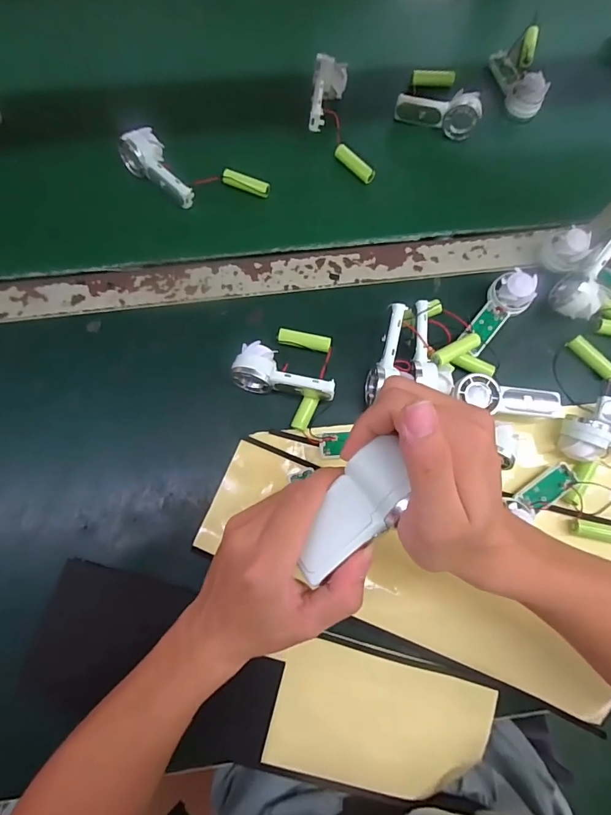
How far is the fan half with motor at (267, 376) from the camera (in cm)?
38.0
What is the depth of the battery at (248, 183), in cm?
45.4
